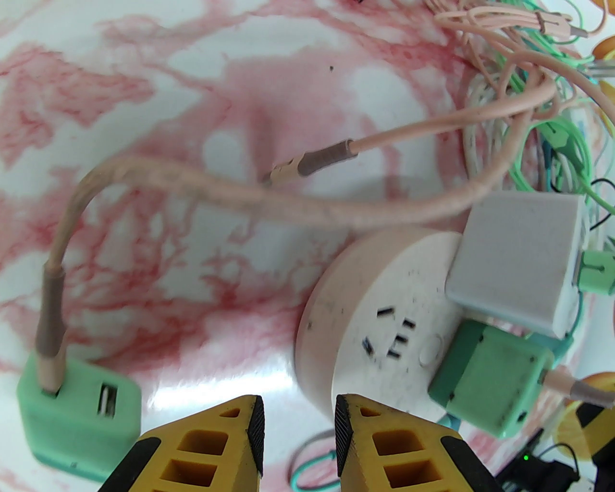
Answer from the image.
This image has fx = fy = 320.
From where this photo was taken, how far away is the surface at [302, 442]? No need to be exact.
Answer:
14 centimeters
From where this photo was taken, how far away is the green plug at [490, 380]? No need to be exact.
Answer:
10 centimeters
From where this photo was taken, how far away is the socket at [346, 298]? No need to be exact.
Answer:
11 centimeters
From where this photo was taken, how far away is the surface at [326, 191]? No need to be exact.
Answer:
12 centimeters
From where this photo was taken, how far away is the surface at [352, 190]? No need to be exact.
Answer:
13 centimeters
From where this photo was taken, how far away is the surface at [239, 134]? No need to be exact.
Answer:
11 centimeters
